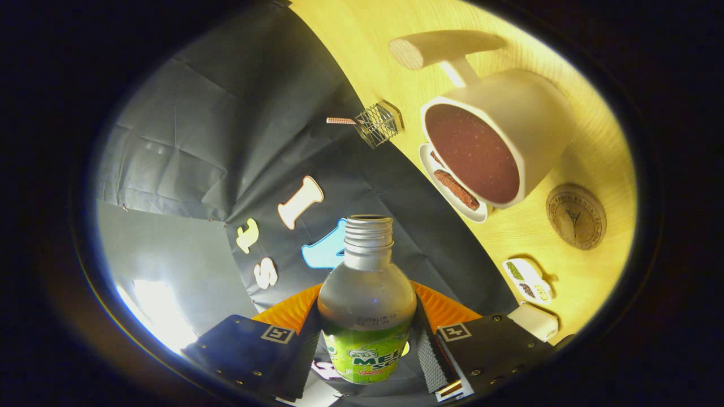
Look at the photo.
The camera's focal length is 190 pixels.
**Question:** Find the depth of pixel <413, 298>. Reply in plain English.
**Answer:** From the viewpoint of this photo, pixel <413, 298> is 10.2 centimeters away.

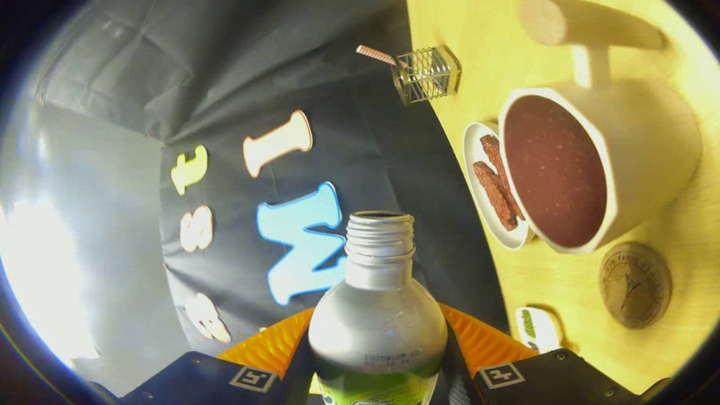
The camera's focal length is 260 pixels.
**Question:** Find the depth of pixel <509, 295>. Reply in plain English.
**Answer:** From the viewpoint of this photo, pixel <509, 295> is 38.0 centimeters away.

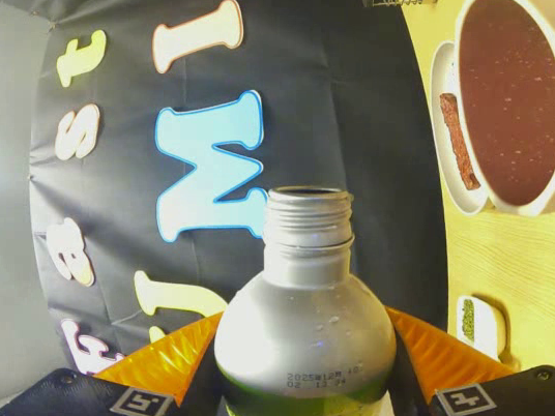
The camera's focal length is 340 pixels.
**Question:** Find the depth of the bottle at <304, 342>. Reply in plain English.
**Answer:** From the viewpoint of this photo, the bottle at <304, 342> is 9.4 centimeters away.

